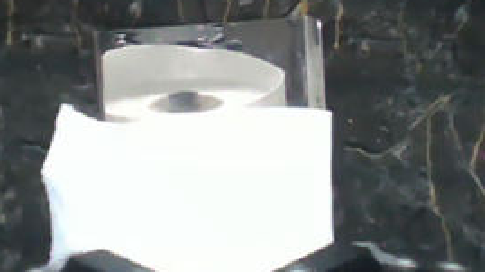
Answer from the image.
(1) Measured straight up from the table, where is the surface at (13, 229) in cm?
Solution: ~0.0cm
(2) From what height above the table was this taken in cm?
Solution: ~35.8cm
